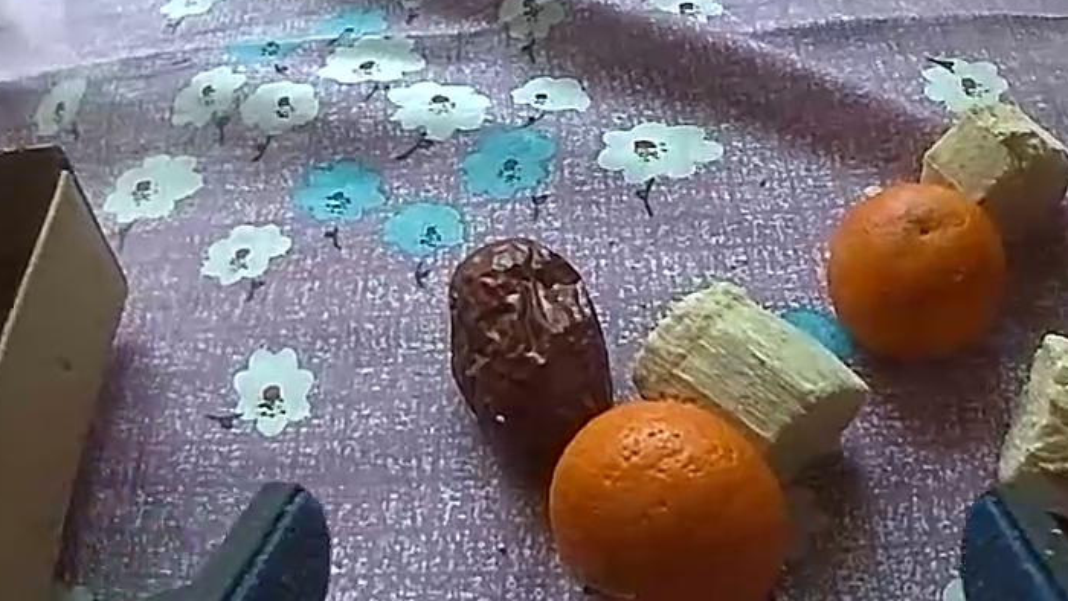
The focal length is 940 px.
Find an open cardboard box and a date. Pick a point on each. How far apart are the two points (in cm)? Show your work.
Open cardboard box: pixel (32, 371), depth ≈ 14.1 cm
Date: pixel (528, 348), depth ≈ 15.5 cm
Difference across the image ≈ 9.0 cm
Depth difference = 15.5 - 14.1 = 1.4 cm
Straight-line distance = sqrt(difference across the image^2 + depth difference^2) = sqrt(9.0^2 + 1.4^2) = 9.1 cm
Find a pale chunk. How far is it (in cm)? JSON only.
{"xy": [752, 379], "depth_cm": 14.6}
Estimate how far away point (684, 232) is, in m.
0.201
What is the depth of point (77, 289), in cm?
16.0
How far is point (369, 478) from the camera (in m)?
0.163
